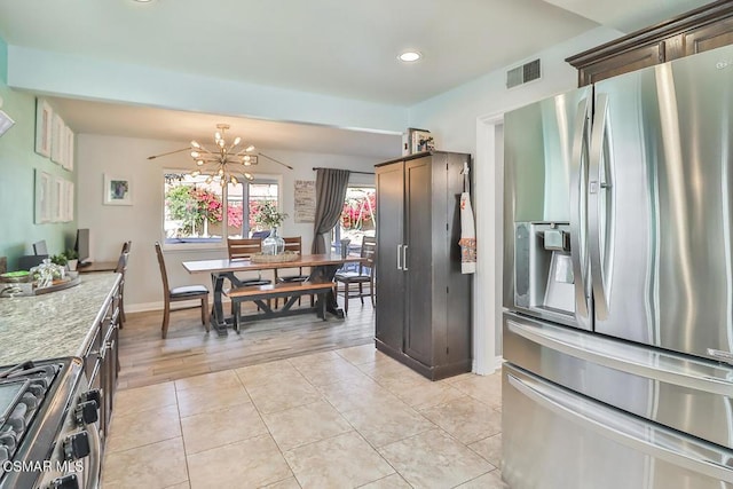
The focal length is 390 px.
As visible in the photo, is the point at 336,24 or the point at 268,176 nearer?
the point at 336,24

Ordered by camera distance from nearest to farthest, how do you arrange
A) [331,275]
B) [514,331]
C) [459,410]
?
1. [514,331]
2. [459,410]
3. [331,275]

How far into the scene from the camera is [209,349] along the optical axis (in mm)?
4078

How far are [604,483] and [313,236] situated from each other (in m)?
5.98

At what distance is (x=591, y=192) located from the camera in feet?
4.84

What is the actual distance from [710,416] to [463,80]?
286 centimetres

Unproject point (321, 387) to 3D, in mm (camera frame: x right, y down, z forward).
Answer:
(-367, 1162, 3156)

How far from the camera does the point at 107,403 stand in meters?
2.31

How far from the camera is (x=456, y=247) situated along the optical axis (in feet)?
11.0

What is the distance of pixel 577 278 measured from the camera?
1.54 metres

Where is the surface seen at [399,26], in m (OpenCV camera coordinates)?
(0.20, -1.31, 2.33)

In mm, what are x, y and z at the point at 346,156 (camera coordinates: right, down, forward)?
(-371, -1634, 7203)

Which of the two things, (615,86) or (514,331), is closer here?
(615,86)

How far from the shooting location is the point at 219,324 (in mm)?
4641

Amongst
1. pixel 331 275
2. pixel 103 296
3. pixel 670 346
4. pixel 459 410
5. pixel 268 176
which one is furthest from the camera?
pixel 268 176

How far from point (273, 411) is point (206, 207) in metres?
4.32

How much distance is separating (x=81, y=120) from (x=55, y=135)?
899 millimetres

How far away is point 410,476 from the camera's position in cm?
206

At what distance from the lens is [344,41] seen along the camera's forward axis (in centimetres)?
252

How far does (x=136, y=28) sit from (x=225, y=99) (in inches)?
35.7

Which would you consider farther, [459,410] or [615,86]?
[459,410]

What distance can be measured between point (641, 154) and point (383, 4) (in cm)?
149

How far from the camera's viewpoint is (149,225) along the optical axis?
229 inches
